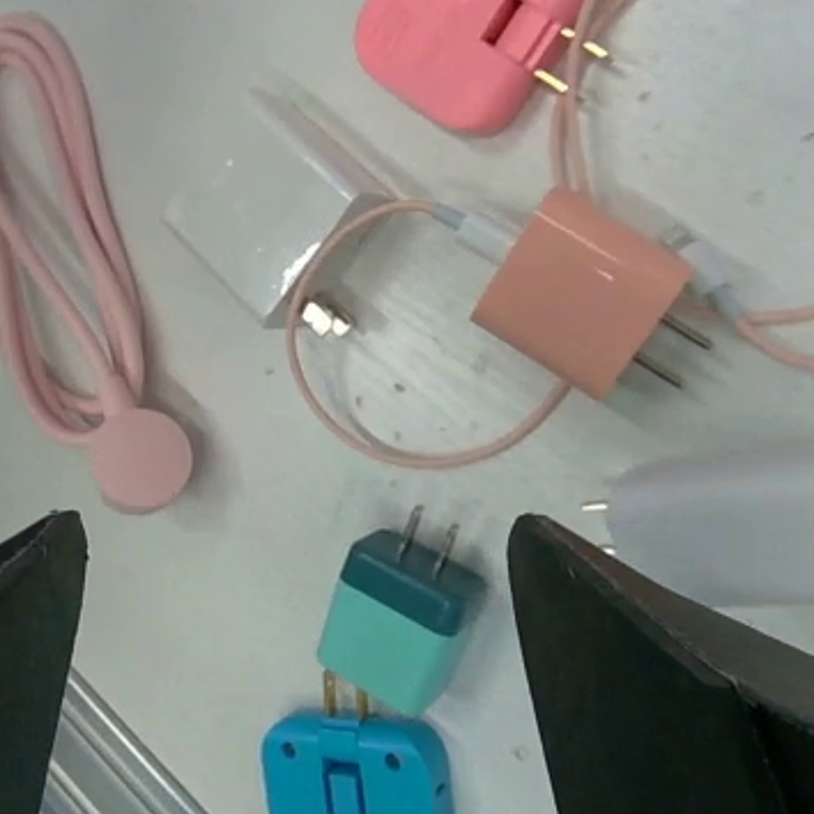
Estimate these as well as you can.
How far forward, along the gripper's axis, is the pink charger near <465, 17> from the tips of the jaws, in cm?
Estimated 17.2 cm.
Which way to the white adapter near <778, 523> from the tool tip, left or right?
I'm going with right.
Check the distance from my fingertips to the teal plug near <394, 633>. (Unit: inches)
My estimate: 5.3 in.
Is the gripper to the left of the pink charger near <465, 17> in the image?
Yep
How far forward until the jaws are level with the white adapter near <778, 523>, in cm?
Looks like 2.9 cm.
